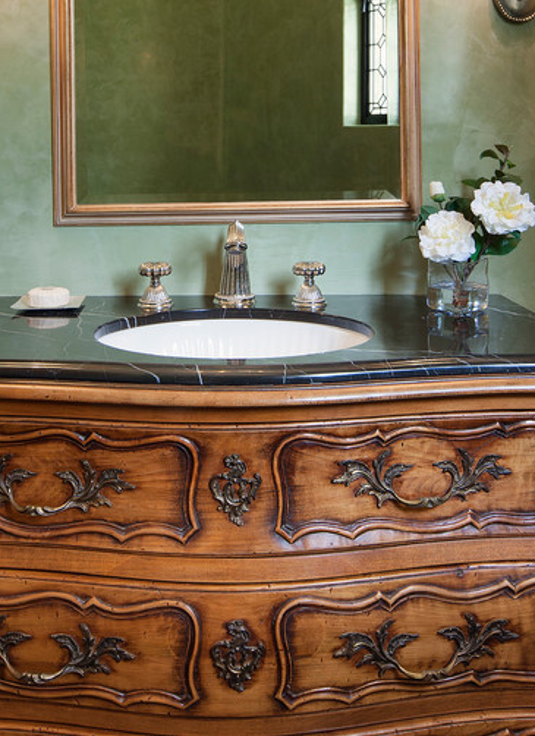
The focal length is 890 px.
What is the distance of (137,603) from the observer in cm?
129

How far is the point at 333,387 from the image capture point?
1269mm

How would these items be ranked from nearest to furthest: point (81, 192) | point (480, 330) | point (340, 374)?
point (340, 374), point (480, 330), point (81, 192)

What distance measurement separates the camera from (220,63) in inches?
73.9

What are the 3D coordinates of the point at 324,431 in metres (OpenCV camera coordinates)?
(0.08, 0.09, 1.30)

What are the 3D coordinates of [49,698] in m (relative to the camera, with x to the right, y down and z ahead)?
(-0.33, 0.50, 1.35)

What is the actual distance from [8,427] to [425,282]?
1.06m

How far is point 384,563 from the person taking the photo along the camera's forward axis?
134 centimetres

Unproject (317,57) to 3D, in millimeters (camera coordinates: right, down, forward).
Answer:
(107, -672, 1904)

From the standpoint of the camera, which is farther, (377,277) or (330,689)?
(377,277)

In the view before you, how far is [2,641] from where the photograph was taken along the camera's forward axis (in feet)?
4.37

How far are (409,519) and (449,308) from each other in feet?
1.66

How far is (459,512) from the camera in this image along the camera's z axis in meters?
1.38

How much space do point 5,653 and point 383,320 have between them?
0.87m

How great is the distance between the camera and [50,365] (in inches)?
50.6

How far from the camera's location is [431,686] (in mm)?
1378

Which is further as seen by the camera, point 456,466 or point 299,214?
point 299,214

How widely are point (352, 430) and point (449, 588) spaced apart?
0.28 metres

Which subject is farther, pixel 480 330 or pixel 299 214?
pixel 299 214

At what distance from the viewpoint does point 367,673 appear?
1347 mm

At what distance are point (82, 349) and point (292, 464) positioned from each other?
0.38 m

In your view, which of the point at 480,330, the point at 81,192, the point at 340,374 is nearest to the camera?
the point at 340,374

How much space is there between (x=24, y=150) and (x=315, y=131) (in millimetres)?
639
